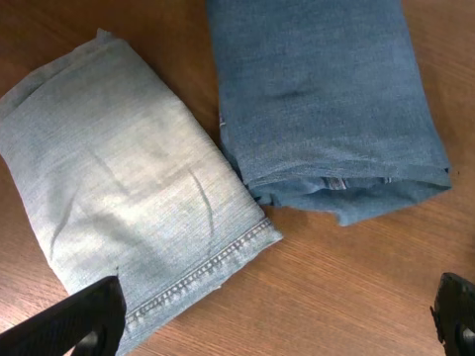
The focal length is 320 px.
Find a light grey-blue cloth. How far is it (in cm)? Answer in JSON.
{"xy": [144, 213], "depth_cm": 26.6}
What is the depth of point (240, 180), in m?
0.28
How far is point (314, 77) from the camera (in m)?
0.28
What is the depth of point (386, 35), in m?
0.29
